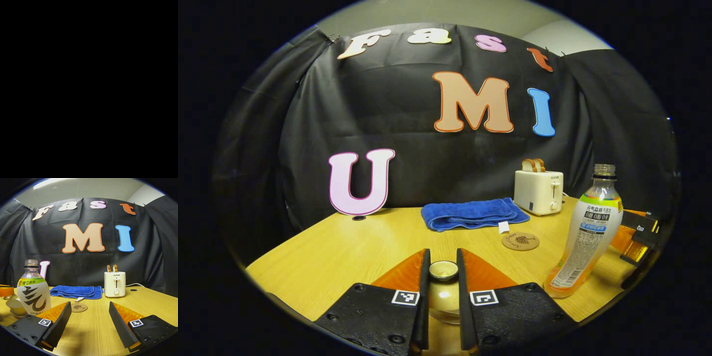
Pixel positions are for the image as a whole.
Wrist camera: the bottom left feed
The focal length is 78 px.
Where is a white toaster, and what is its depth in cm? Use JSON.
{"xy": [115, 283], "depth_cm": 42.7}
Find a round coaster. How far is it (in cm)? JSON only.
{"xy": [79, 307], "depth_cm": 32.3}
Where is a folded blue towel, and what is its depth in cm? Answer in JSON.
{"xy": [76, 291], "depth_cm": 49.1}
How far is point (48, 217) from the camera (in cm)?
65.0
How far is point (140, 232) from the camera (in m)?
0.704
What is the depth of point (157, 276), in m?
0.755
